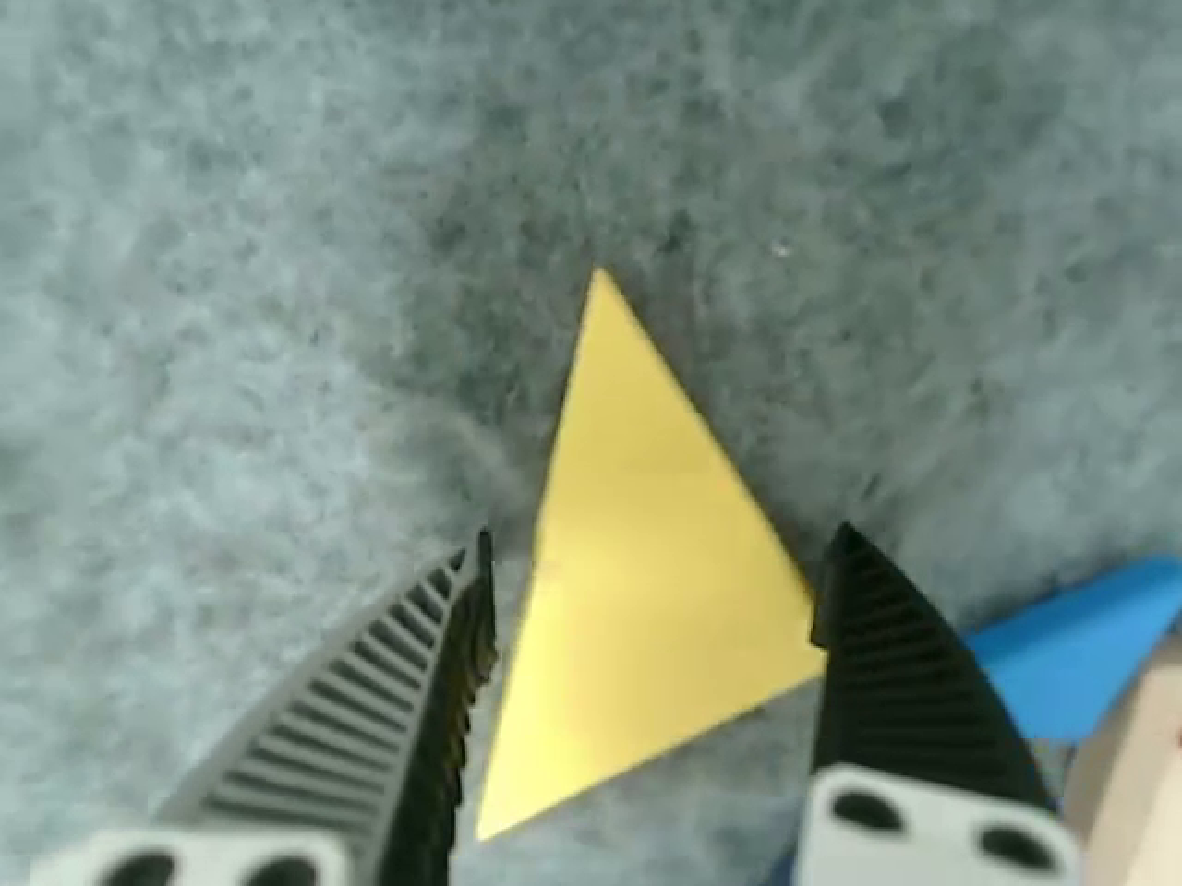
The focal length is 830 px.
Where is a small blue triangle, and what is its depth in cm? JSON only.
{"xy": [1061, 659], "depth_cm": 12.5}
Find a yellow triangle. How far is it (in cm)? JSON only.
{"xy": [695, 626], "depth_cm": 12.2}
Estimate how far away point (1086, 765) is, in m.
0.143
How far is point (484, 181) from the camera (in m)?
0.100
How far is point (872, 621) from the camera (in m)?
0.101
